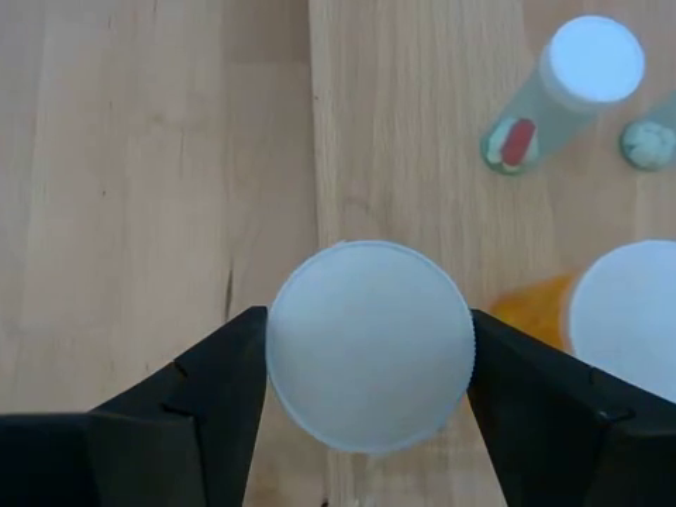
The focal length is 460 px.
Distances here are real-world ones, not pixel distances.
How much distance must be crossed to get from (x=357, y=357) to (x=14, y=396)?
19.0cm

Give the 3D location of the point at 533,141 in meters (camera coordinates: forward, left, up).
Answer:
(0.162, -0.069, 0.039)

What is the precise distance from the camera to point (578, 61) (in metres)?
0.127

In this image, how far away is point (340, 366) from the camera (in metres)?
0.096

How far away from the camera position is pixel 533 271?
0.589 ft

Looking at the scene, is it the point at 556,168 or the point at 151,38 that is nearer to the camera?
the point at 556,168

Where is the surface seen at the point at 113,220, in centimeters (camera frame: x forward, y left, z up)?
(21.9, 11.0, 1.6)

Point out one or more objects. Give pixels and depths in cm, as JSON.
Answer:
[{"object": "white cap", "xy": [371, 345], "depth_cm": 9.6}]

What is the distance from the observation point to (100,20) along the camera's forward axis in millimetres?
240

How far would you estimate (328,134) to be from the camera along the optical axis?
186 mm

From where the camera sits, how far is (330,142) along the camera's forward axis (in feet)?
0.608

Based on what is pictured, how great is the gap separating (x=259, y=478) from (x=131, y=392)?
0.156 m

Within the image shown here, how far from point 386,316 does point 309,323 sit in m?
0.017

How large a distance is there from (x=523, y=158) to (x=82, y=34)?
9.06 inches

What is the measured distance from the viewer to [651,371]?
0.342 ft

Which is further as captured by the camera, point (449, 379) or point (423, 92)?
point (423, 92)

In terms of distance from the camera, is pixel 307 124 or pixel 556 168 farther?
pixel 307 124

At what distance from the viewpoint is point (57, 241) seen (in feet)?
0.709
